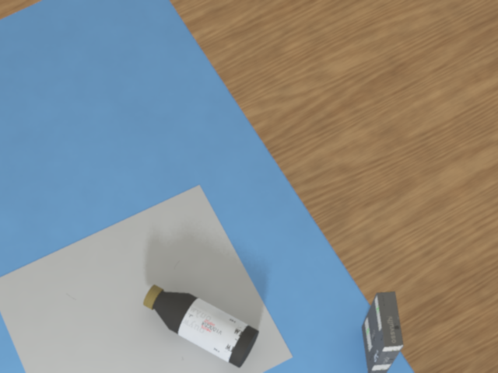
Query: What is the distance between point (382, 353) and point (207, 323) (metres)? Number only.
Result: 0.22
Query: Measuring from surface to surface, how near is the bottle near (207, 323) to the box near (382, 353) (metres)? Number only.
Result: 0.13
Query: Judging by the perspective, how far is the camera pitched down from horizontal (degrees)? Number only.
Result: 66
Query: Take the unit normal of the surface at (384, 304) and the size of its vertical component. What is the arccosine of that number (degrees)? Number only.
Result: 0
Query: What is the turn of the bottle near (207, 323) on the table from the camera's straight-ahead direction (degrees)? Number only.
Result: 62
